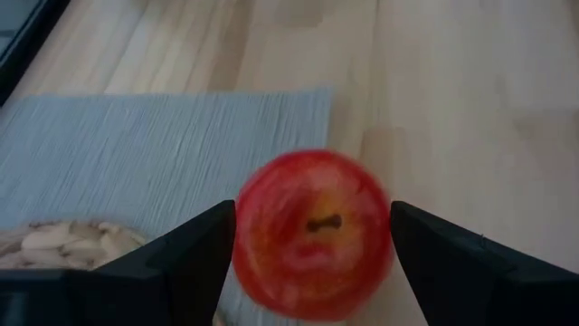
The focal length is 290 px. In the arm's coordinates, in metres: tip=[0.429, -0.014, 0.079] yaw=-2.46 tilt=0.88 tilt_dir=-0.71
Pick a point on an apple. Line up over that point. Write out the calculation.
Apple: pixel (313, 237)
Where the gripper would land: (322, 225)
Gap right in the picture ≈ -0.004 m
Gap up in the picture ≈ -0.005 m
Picture right, in the arm's axes = (cos(yaw), sin(yaw)) = (cos(-2.46), sin(-2.46)) = (-0.777, -0.630)
Picture up, in the arm's axes = (-sin(yaw), cos(yaw)) = (0.630, -0.777)
Move = gap right * picture right + gap up * picture up = -0.004 * (-0.777, -0.630) + (-0.005) * (0.630, -0.777) = (0.000, 0.006) m
New position = tip + move = (0.429, -0.014) + (0.000, 0.006) = (0.429, -0.008) m
Length of the move = sqrt(0.000^2 + 0.006^2) = 0.006 m
Already lined up (within 0.02 m)? 0.006 < 0.02, so yes
